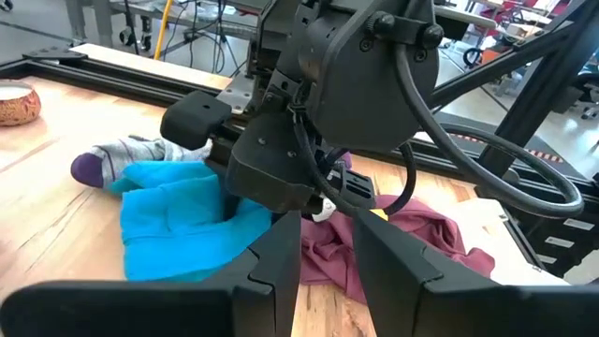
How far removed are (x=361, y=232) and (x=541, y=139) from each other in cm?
342.0

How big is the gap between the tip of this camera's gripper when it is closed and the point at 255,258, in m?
0.047

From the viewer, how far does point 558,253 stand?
519 mm

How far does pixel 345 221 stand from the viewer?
294 mm

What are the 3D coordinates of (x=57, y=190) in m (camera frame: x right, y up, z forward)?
(-0.238, -0.019, 0.292)

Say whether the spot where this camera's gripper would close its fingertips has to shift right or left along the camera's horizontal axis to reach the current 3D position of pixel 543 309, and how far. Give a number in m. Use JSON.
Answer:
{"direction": "right", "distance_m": 0.018}

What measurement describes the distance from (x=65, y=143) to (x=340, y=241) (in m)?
0.332

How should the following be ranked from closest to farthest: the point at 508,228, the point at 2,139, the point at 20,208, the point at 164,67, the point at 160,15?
the point at 20,208
the point at 2,139
the point at 508,228
the point at 164,67
the point at 160,15

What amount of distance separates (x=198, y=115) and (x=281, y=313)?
18.8 centimetres

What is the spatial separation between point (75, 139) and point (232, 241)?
0.263 meters

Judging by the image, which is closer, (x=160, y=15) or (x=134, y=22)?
(x=160, y=15)

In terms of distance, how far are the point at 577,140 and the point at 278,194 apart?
3.989 meters

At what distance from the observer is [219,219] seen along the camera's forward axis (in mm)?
260

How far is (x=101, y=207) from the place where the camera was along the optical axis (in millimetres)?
287

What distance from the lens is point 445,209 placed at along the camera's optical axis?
381 millimetres

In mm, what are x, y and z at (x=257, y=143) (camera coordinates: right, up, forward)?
(-28, 18, 194)

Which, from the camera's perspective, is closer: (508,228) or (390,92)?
(390,92)

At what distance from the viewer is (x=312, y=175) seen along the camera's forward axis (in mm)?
192

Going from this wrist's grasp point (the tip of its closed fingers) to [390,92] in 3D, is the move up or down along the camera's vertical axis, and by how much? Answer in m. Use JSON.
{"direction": "up", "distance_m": 0.057}

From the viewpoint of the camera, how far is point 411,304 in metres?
0.063

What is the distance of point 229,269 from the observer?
0.063 meters

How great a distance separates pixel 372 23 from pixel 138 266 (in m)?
0.220

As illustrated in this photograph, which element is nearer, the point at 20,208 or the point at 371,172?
the point at 20,208

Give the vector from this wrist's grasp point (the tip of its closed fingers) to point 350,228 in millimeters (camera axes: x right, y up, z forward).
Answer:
(36, -35, 178)

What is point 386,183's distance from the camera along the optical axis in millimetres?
429

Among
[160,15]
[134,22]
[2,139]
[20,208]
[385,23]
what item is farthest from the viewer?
[134,22]

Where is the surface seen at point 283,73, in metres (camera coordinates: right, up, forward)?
(-0.014, 0.071, 0.221)
